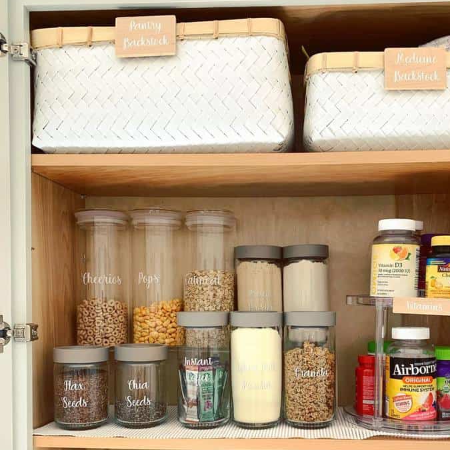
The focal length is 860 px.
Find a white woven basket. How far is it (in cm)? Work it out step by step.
Pixel: (165, 91)
Opposite edges: (36, 97), (288, 87)
Size in pixels = sqrt((288 - 36)^2 + (97 - 87)^2) = 252 px
Real size: about 39.2 cm
Depth = focal length * real size / size in pixels = 860 * 39.2 / 252 = 133.8 cm
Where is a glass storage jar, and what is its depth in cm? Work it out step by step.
Pixel: (155, 275)
Opposite edges: (155, 208), (155, 342)
Size in pixels = 342 - 208 = 134 px
Real size: about 23.4 cm
Depth = focal length * real size / size in pixels = 860 * 23.4 / 134 = 150.2 cm
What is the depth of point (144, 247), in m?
1.507
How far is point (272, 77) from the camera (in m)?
1.332
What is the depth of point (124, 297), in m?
1.508
